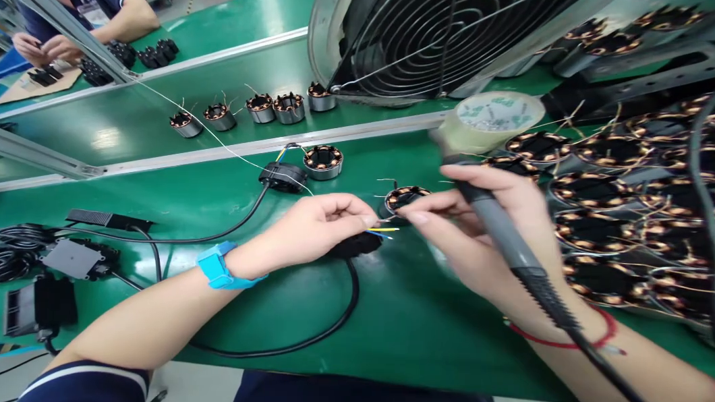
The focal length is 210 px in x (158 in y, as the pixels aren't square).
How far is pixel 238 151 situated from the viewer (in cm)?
31.9

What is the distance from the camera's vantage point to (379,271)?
277mm

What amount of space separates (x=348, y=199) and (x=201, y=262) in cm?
14.9

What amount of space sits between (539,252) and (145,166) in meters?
0.553

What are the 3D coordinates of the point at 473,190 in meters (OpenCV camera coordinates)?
(0.074, -0.009, 0.194)

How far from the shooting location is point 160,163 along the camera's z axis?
316mm

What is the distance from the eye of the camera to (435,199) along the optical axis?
0.681ft

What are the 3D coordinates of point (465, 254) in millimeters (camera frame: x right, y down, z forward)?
(65, 47, 181)

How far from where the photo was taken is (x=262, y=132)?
0.396 metres

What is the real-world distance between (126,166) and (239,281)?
1.492 ft

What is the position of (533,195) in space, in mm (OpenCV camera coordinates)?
(97, -4, 182)

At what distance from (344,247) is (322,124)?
1.159ft

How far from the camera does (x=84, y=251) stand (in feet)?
0.600

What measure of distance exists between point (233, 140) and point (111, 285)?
421mm

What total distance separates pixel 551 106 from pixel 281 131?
374 mm

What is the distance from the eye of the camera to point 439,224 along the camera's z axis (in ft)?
0.622

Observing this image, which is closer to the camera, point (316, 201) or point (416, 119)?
point (316, 201)

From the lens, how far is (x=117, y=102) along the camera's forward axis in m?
0.411

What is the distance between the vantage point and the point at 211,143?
1.243 feet
